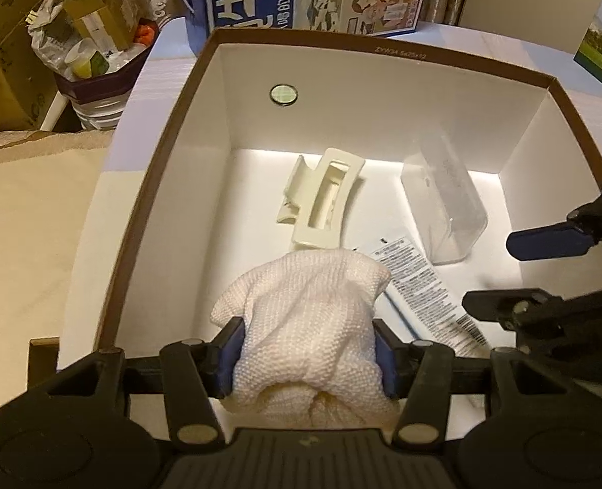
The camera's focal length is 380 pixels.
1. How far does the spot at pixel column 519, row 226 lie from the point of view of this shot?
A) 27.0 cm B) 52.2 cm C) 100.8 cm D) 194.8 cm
A
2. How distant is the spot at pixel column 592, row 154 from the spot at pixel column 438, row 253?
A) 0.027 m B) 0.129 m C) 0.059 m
B
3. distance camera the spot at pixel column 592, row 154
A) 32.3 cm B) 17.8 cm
B
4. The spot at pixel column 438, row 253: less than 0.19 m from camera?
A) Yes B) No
B
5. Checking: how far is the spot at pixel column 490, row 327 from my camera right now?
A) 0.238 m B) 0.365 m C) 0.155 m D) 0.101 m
A
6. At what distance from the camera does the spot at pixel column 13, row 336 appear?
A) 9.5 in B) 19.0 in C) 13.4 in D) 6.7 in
B
